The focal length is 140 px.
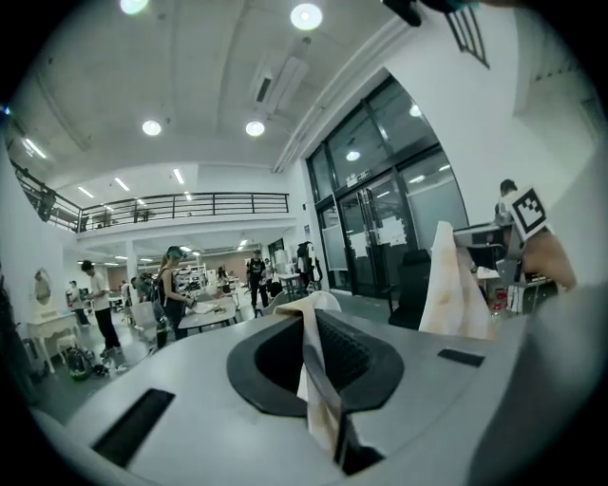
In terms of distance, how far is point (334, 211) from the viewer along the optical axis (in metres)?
3.852

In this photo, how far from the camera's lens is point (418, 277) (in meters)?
1.472

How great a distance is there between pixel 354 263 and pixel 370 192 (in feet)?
5.617

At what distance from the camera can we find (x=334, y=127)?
326.2 centimetres

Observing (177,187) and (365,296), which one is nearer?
(365,296)

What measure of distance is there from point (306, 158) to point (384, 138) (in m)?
2.799

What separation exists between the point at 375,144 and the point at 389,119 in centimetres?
61.1

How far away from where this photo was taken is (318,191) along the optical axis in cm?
439.5

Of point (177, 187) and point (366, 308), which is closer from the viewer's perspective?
point (366, 308)

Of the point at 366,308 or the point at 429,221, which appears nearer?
the point at 429,221

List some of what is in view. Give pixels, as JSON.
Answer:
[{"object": "tablecloth", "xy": [319, 379]}]

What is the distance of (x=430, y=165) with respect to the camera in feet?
5.647

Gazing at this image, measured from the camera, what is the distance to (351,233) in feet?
11.105

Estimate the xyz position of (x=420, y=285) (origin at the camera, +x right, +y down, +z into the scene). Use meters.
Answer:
(1.374, 0.541, 1.425)

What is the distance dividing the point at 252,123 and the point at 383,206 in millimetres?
3870

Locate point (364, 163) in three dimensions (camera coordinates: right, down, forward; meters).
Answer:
(1.287, -1.722, 2.850)

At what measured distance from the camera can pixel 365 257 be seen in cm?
311.6

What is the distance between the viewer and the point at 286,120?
11.960 feet
